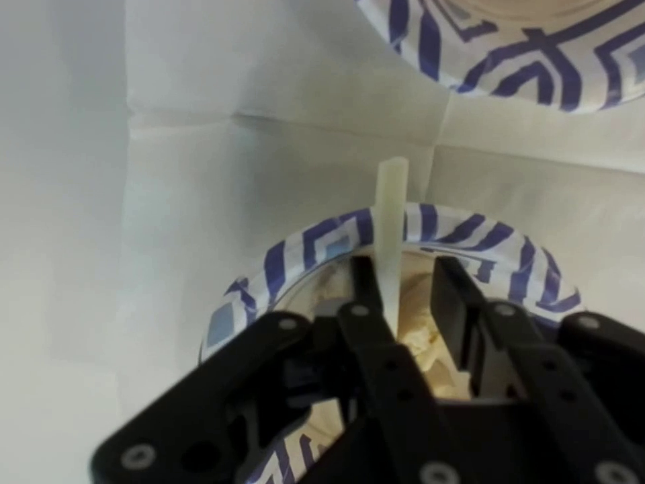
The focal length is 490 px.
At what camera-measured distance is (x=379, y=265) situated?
0.17 meters

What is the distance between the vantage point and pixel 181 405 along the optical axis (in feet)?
0.30

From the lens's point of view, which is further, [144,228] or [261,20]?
[144,228]

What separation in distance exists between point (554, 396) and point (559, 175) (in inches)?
5.31

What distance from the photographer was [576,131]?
19.3 centimetres

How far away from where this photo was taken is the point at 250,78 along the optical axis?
0.18m

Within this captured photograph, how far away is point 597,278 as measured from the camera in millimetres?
218

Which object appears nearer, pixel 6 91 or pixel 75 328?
pixel 6 91

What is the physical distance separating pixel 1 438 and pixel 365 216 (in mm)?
206

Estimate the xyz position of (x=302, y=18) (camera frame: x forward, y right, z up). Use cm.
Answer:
(17.3, -0.7, 7.8)

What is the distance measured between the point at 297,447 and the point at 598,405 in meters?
0.16

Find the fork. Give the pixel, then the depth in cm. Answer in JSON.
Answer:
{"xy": [390, 236], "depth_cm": 16.7}

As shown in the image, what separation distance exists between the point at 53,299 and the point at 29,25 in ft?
0.35

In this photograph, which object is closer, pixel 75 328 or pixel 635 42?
pixel 635 42

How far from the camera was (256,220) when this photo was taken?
199mm

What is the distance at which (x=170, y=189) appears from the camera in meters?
0.19

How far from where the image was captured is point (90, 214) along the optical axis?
19.5 cm

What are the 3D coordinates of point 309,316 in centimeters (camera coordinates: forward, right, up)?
(20.3, -0.5, -3.1)
